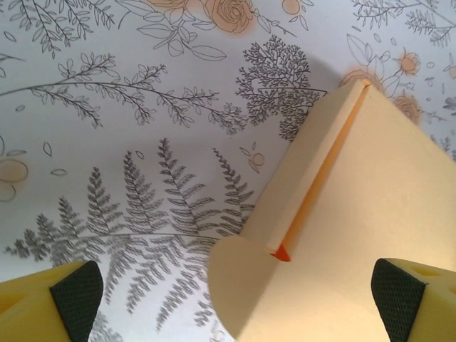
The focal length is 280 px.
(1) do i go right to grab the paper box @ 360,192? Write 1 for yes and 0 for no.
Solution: 1
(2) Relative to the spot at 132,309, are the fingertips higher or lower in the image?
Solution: The fingertips are higher in the image.
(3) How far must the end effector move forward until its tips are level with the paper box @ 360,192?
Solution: Looks like 49 mm.
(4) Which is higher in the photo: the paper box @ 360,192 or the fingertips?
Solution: In the photo, the paper box @ 360,192 appears higher than the fingertips.
